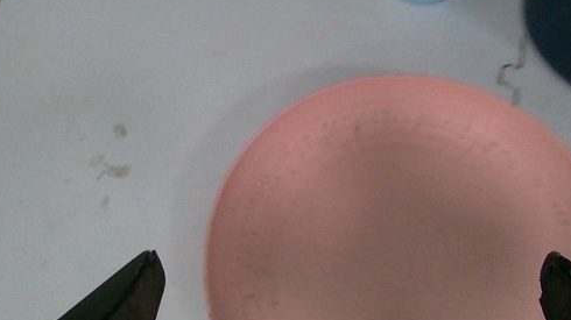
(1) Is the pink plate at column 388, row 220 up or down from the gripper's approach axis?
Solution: It's down.
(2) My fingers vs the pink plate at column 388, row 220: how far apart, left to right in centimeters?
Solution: Estimate: 4.5 centimetres right.
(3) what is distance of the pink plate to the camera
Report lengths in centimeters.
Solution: Its depth is about 28.1 centimetres.
